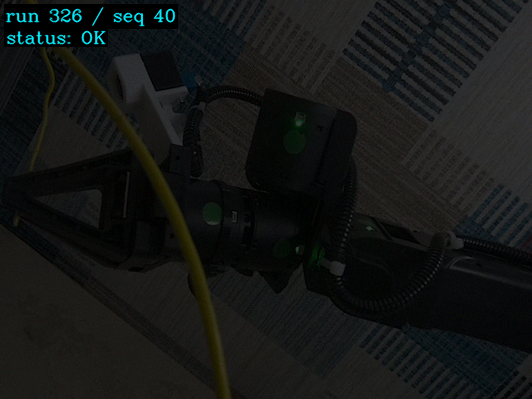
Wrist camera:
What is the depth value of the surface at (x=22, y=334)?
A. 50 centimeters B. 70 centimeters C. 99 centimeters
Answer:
A
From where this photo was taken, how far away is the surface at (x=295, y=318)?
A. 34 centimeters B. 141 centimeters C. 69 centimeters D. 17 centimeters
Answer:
C
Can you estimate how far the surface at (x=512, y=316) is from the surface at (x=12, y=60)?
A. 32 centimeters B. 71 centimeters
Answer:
B
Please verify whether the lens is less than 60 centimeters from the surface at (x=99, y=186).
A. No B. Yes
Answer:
B
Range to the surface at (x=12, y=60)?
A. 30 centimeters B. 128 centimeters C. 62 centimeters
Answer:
C
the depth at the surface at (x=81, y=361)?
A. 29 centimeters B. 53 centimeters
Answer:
B
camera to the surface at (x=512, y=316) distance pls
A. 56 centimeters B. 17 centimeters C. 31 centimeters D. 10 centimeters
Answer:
C
